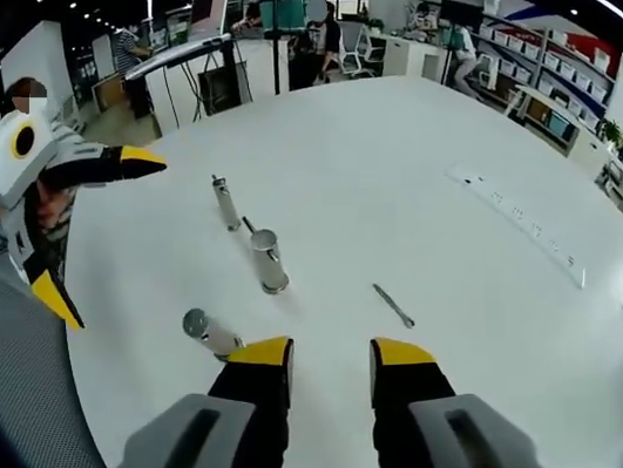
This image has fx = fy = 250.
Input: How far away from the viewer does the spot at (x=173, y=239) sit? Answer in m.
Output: About 0.258 metres from the camera.
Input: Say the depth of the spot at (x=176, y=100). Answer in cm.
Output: The spot at (x=176, y=100) sits about 145.1 centimetres away.
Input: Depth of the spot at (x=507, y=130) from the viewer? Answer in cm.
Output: It's about 51.1 centimetres away.
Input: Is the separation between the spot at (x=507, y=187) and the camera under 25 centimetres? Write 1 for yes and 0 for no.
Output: 0
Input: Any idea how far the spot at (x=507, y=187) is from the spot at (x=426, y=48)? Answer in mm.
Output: Estimated: 3448 millimetres.
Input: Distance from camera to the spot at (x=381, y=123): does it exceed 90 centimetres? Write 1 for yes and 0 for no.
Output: 0
